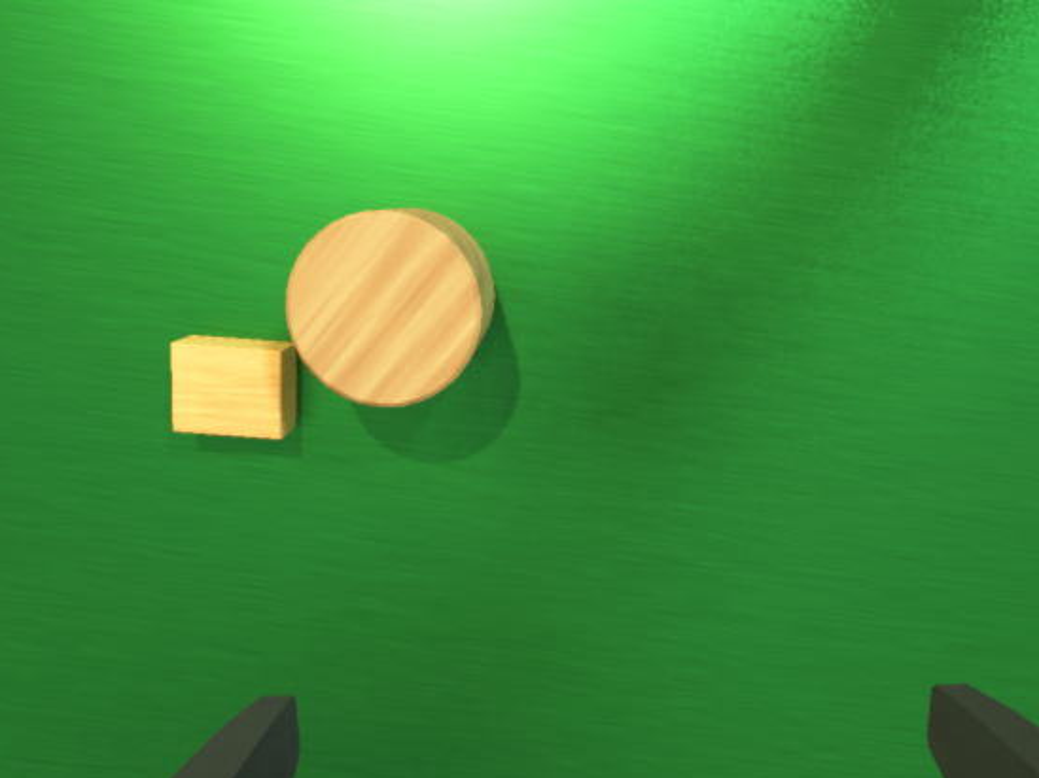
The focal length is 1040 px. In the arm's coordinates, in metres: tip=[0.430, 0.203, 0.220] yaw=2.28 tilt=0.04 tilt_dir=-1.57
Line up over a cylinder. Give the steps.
Cylinder: pixel (388, 305)
Going straight down, the gripper lands at: (594, 464)
Error right in the picture ≈ -0.050 m
Error up in the picture ≈ 0.052 m
Picture right, in the arm's axes = (cos(yaw), sin(yaw)) = (cos(2.28), sin(2.28)) = (-0.651, 0.759)
Picture up, in the arm's axes = (-sin(yaw), cos(yaw)) = (-0.759, -0.651)
Move = error right × picture right + error up × picture up = -0.050 × (-0.651, 0.759) + 0.052 × (-0.759, -0.651) = (-0.007, -0.072) m
Goal = tip + move = (0.430, 0.203) + (-0.007, -0.072) = (0.423, 0.131) m
Length of the move = √((-0.007)² + (-0.072)²) = 0.072 m
Lined up before the move (within 0.02 m)? 0.072 ≥ 0.02, so no
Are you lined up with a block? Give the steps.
Block: pixel (233, 387)
Going straight down, the gripper lands at: (594, 464)
Error right in the picture ≈ -0.099 m
Error up in the picture ≈ 0.027 m
Picture right, in the arm's axes = (cos(yaw), sin(yaw)) = (cos(2.28), sin(2.28)) = (-0.651, 0.759)
Picture up, in the arm's axes = (-sin(yaw), cos(yaw)) = (-0.759, -0.651)
Move = error right × picture right + error up × picture up = -0.099 × (-0.651, 0.759) + 0.027 × (-0.759, -0.651) = (0.044, -0.093) m
Goal = tip + move = (0.430, 0.203) + (0.044, -0.093) = (0.474, 0.110) m
Length of the move = √(0.044² + (-0.093)²) = 0.103 m
Lined up (within 0.02 m)? 0.103 ≥ 0.02, so no
